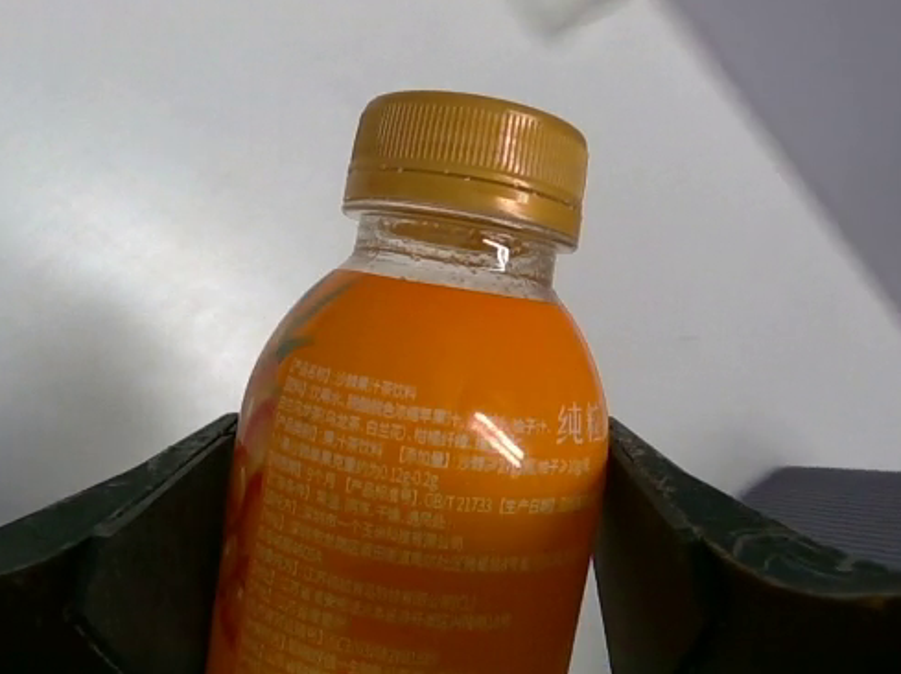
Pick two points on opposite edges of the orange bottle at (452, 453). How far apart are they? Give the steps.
Physical span ~ 5.8 cm
Edge pixels: (237, 425), (603, 474)
Span in pixels = sqrt((603 - 237)**2 + (474 - 425)**2) = 369 px
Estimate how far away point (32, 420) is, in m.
0.270
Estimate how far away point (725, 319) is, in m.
0.499
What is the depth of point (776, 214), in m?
0.535
